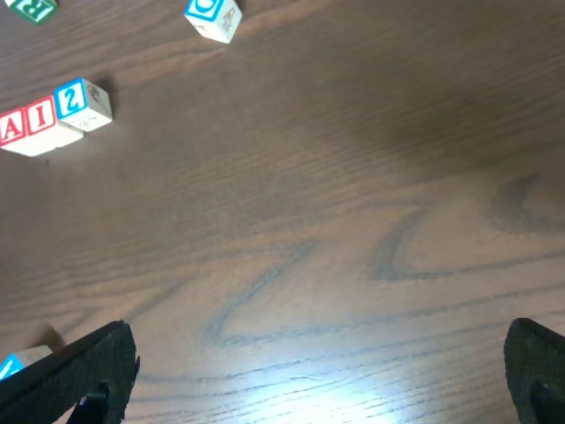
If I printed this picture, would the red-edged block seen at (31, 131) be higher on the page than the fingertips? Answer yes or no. Yes.
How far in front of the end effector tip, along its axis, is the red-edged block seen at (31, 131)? About 241 mm.
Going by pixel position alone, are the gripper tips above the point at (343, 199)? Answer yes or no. No.
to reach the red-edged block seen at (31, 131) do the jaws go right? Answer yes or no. No.
